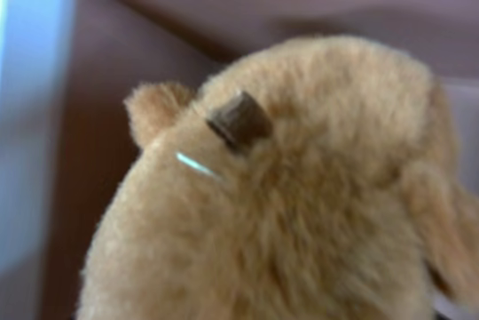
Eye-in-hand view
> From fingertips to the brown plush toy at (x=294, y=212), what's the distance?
0.038 metres.
